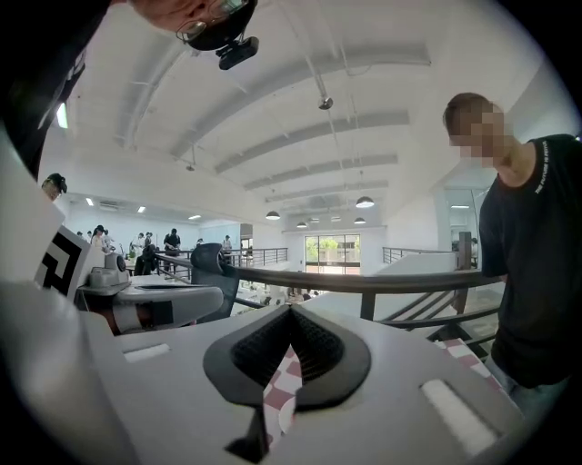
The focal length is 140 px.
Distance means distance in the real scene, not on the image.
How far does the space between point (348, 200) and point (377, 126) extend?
3.219 meters

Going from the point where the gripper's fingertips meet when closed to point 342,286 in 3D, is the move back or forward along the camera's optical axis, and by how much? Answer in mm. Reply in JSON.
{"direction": "forward", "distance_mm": 451}

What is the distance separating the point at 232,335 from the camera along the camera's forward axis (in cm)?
6.0

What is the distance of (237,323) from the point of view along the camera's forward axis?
7.2 cm

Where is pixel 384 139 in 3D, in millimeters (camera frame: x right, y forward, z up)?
(2290, 2591, 2363)

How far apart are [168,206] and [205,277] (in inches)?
148.51

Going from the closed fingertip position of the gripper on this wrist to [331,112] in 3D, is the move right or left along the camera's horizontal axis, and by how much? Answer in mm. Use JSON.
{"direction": "right", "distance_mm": 798}

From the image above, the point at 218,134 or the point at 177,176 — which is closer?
the point at 218,134

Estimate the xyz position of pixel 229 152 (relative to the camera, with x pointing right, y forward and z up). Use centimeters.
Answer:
(-164.4, 317.6, 223.1)

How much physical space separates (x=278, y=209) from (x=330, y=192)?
232.9 cm

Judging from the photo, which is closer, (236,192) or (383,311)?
(383,311)

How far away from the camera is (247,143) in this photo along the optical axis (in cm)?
297.6

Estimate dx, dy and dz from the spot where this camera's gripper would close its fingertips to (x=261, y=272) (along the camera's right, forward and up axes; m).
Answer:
(-0.158, 0.637, -0.153)

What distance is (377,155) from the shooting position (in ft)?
10.811

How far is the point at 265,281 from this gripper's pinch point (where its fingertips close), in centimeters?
66.6

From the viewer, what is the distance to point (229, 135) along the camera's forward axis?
2582 mm

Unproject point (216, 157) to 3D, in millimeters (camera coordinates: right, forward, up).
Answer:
(-2066, 3264, 2170)

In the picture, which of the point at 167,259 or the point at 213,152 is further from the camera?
the point at 213,152

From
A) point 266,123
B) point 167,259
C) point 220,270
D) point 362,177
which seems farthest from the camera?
point 362,177

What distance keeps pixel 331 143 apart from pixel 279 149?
133.4 centimetres

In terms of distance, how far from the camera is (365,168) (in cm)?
367.8

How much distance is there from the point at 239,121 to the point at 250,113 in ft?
0.978

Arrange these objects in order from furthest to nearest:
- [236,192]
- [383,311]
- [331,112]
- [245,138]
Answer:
[236,192]
[245,138]
[331,112]
[383,311]

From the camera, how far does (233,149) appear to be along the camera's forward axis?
3.101m

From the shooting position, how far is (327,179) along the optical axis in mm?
4529

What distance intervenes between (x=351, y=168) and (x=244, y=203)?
393.8 cm

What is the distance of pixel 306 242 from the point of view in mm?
5758
